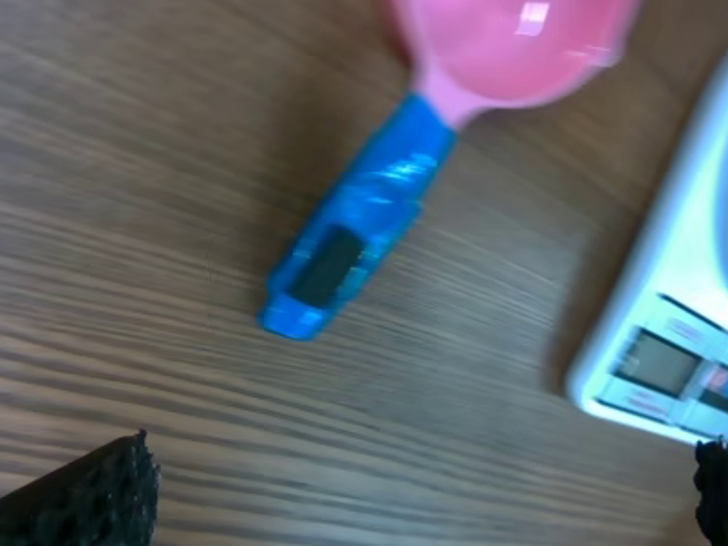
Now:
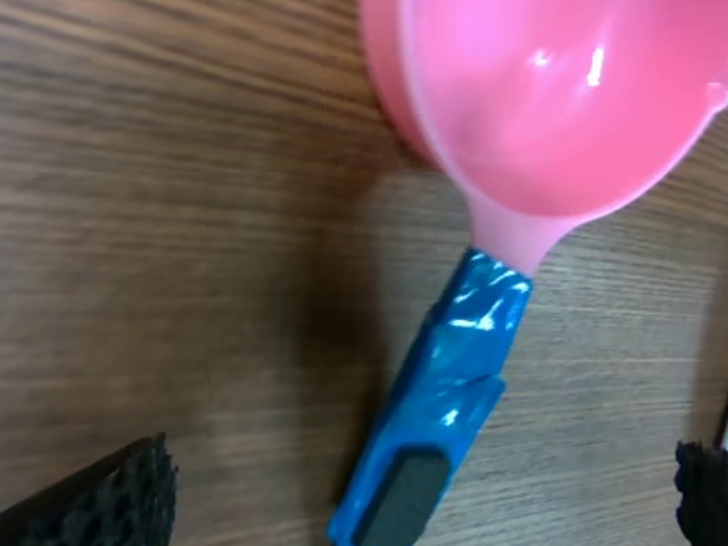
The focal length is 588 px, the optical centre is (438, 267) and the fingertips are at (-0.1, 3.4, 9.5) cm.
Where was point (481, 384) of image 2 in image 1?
[403, 204]
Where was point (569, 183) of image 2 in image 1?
[496, 79]
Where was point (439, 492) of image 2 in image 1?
[351, 280]
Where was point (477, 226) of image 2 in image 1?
[426, 78]
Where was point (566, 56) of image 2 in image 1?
[512, 12]
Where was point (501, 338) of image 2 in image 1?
[425, 171]
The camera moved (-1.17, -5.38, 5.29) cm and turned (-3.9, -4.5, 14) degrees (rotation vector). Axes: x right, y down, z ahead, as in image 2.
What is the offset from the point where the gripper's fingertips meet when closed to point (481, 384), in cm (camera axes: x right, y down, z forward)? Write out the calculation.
In image 1: (403, 204)
Lens distortion: small
Corrected for the turn = (403, 204) rotated by (3.9, 4.5, -14) degrees = (429, 169)
Disparity in y = 169 − 384 = -215 px
Pixels from centre = 169 − 267 = -98 px
Depth = (focal length × move down − pixels from centre × move ahead) / disparity = (588 × (-5.38) − (-98) × 5.29) / (-215) = (-3163.44 − (-518.42)) / (-215) = -2645.02 / (-215) = 12.3 cm
Right of the camera = (x − centre x) × depth / focal length = (481 − 438) × 12.3 / 588 = 0.9 cm
Down from the camera = (y − centre y) × depth / focal length = (384 − 267) × 12.3 / 588 = 2.4 cm
Offset = (right, down, depth) − fingertips = (0.9, 2.4, 12.3) − (-0.1, 3.4, 9.5) = (1.0, -1.0, 2.8) cm
Between the fingers? no
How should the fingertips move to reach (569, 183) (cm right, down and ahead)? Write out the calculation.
In image 1: (496, 79)
Lens distortion: small
Corrected for the turn = (496, 79) rotated by (3.9, 4.5, -14) degrees = (491, 18)
Disparity in y = 18 − 183 = -165 px
Pixels from centre = 18 − 267 = -249 px
Depth = (focal length × move down − pixels from centre × move ahead) / disparity = (588 × (-5.38) − (-249) × 5.29) / (-165) = (-3163.44 − (-1317.21)) / (-165) = -1846.23 / (-165) = 11.2 cm
Right of the camera = (x − centre x) × depth / focal length = (569 − 438) × 11.2 / 588 = 2.5 cm
Down from the camera = (y − centre y) × depth / focal length = (183 − 267) × 11.2 / 588 = -1.6 cm
Offset = (right, down, depth) − fingertips = (2.5, -1.6, 11.2) − (-0.1, 3.4, 9.5) = (2.6, -5.0, 1.7) cm
Between the fingers? no
